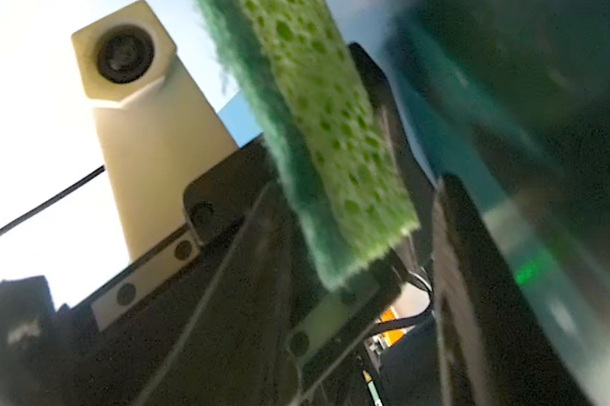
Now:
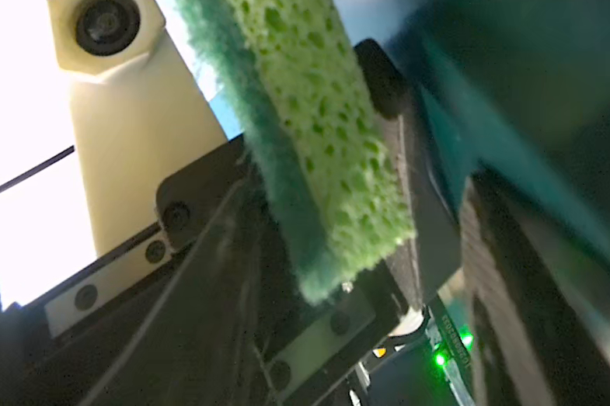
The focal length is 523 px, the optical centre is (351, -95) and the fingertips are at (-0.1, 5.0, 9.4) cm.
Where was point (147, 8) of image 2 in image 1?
[159, 38]
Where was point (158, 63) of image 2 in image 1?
[172, 85]
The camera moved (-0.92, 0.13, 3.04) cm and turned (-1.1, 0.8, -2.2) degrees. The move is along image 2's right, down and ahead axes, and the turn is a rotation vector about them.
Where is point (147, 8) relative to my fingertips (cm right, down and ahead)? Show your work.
Match in image 1: (159, 38)
Lens distortion: small, but non-square pixels can throw off triangulation
Estimated depth ≈ 18.3 cm
Right of the camera ≈ -7.2 cm
Down from the camera ≈ 3.4 cm
Offset = (right, down, depth) − fingertips = (-7.2, 3.4, 18.3) − (-0.1, 5.0, 9.4) = (-7.1, -1.6, 8.9) cm
Would the fingertips close on that exact spot? no
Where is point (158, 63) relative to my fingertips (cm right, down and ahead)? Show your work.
Match in image 1: (172, 85)
Lens distortion: small
Without the rotation = (172, 85) rotated by (1.1, -0.8, 2.2) degrees = (158, 68)
Shift in y = 68 − 63 = 5 px, too small to triangulate
Estimated depth ≈ 17.9 cm
Right of the camera ≈ -6.6 cm
Down from the camera ≈ 5.1 cm
Offset = (right, down, depth) − fingertips = (-6.6, 5.1, 17.9) − (-0.1, 5.0, 9.4) = (-6.5, 0.1, 8.5) cm
Would the fingertips close on that exact spot? no
